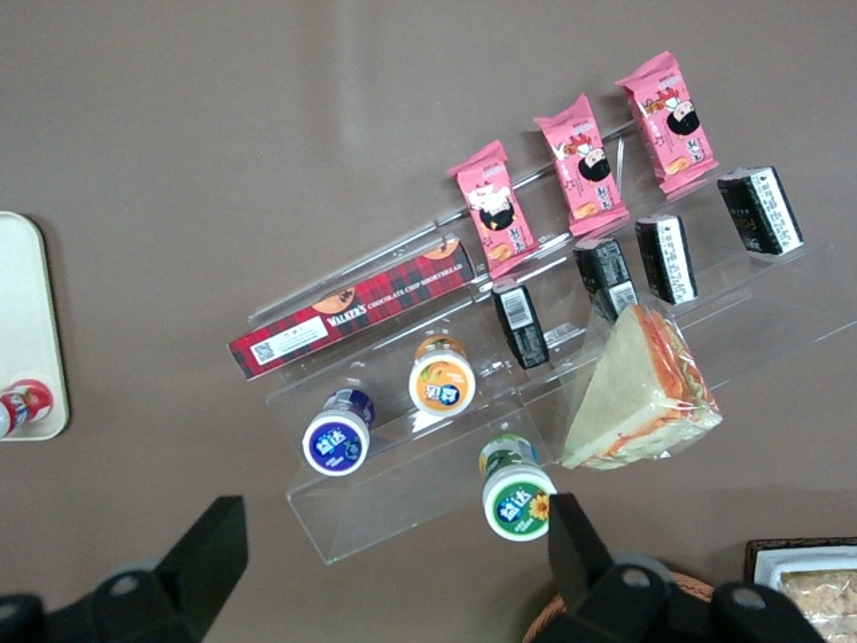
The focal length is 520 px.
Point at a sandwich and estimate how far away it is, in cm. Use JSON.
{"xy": [650, 402], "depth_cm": 34.4}
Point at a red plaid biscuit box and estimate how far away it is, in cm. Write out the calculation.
Position in the image: (430, 275)
Opposite edges: (238, 364), (467, 257)
Size in pixels = √((467 - 238)² + (364 - 257)²) = 253 px
Real size ≈ 23.7 cm
Depth = focal length × real size / size in pixels = 520 × 23.7 / 253 = 48.7 cm
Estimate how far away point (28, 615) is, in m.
0.090
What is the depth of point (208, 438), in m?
0.618
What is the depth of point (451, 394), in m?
0.426
